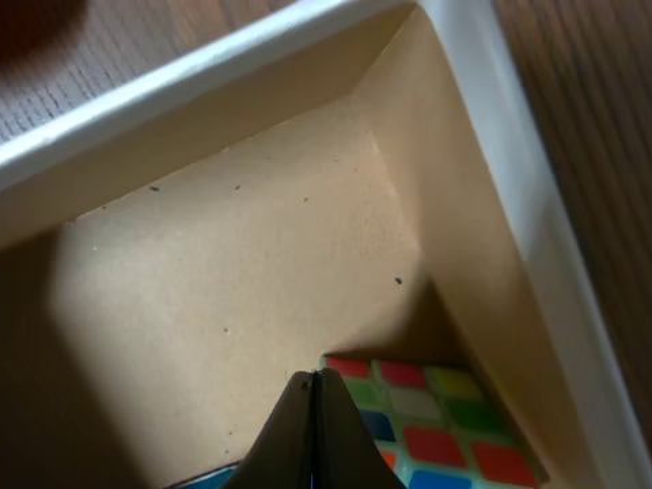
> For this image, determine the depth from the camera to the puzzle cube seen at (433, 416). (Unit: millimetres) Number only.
134
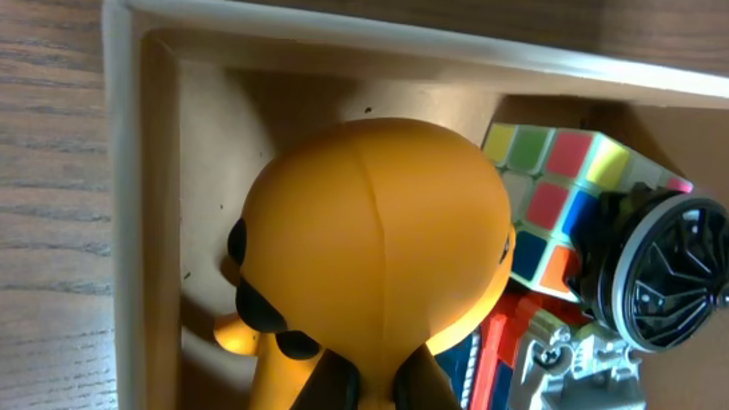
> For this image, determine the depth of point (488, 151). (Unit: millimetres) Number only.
187
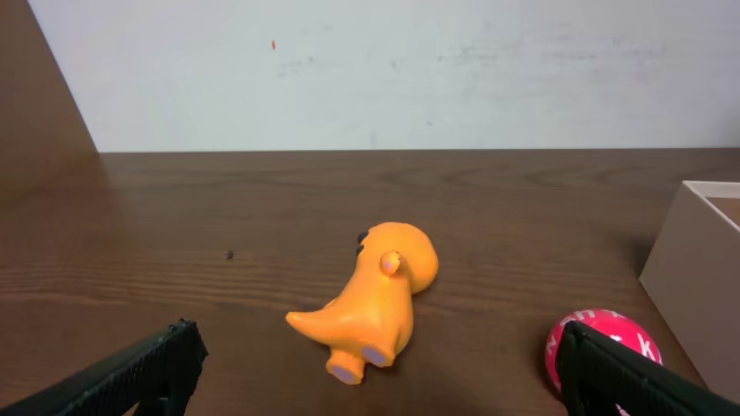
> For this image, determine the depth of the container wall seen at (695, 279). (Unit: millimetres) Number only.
255
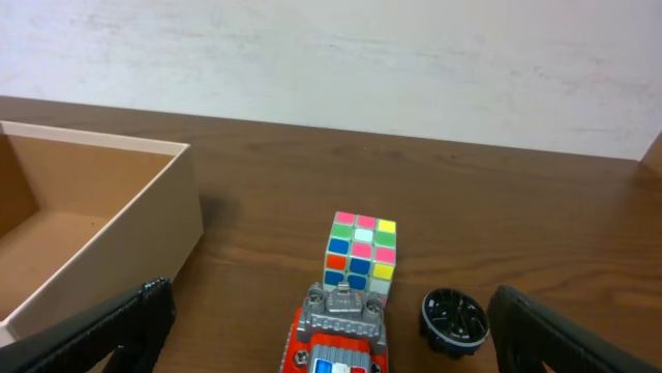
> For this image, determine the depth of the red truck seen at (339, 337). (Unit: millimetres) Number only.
193
